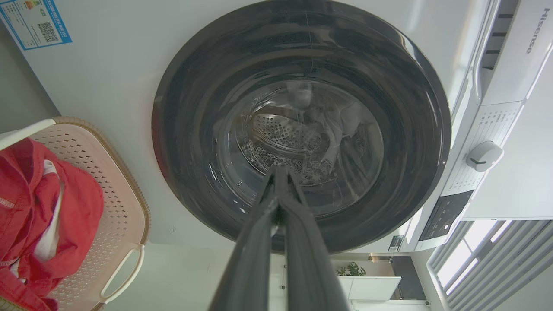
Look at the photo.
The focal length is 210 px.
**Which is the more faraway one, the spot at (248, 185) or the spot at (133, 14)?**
the spot at (248, 185)

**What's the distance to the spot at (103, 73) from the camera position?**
33.3 centimeters

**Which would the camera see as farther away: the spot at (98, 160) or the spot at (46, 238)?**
the spot at (98, 160)

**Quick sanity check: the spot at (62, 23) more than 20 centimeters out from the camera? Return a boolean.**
true

